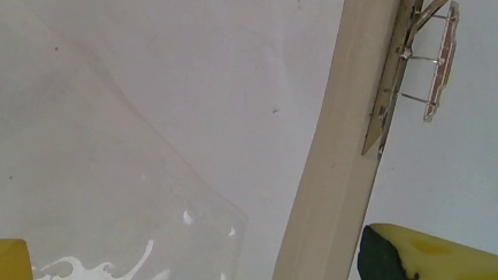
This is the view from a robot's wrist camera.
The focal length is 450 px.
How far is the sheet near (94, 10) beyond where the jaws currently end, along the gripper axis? approximately 106 millimetres
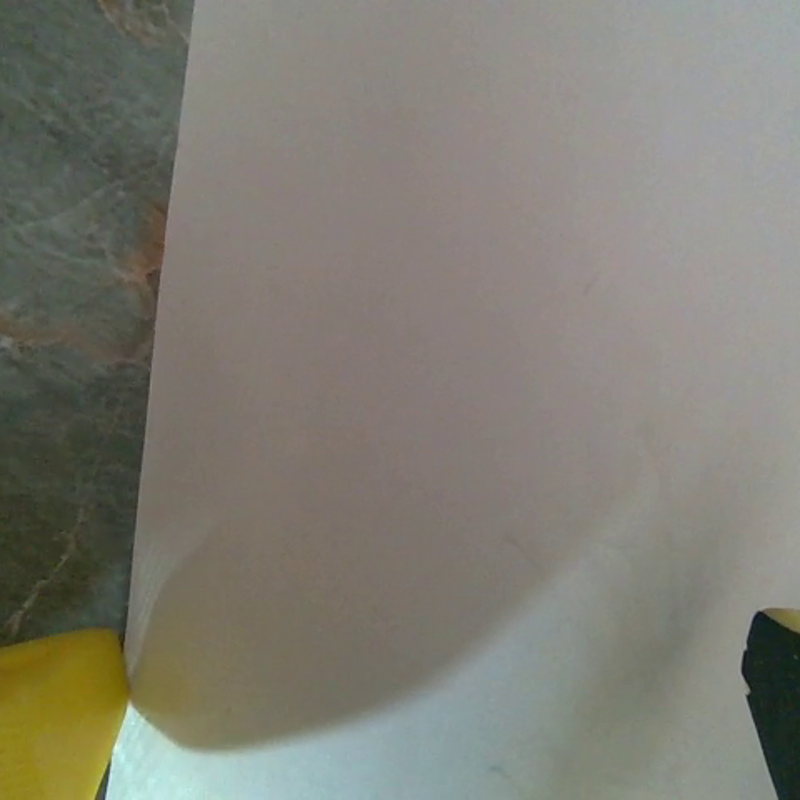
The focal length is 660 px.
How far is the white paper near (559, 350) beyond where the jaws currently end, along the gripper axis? approximately 26 millimetres
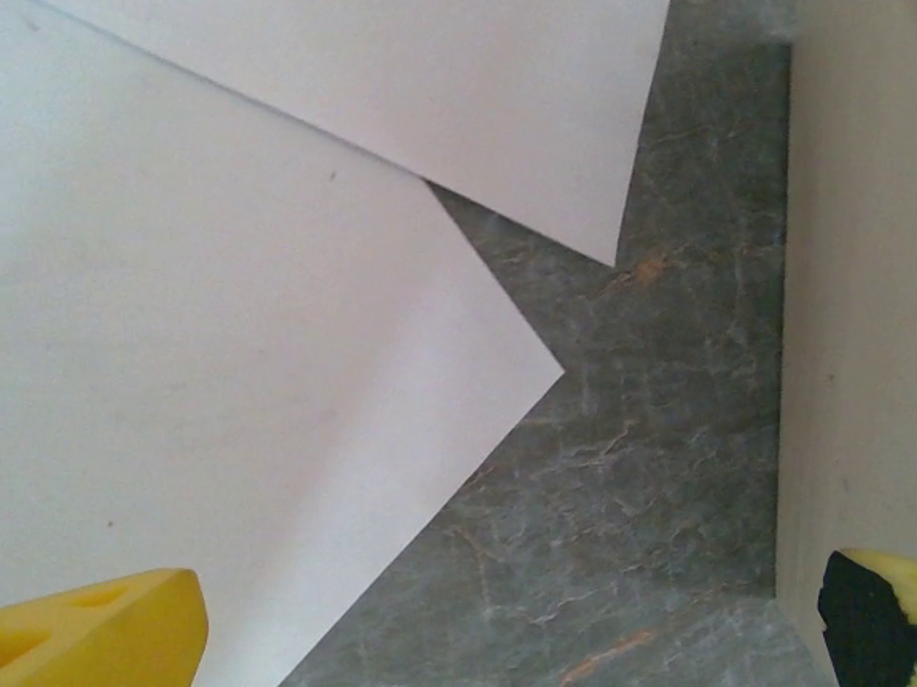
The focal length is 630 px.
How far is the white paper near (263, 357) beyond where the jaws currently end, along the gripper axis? approximately 114 millimetres
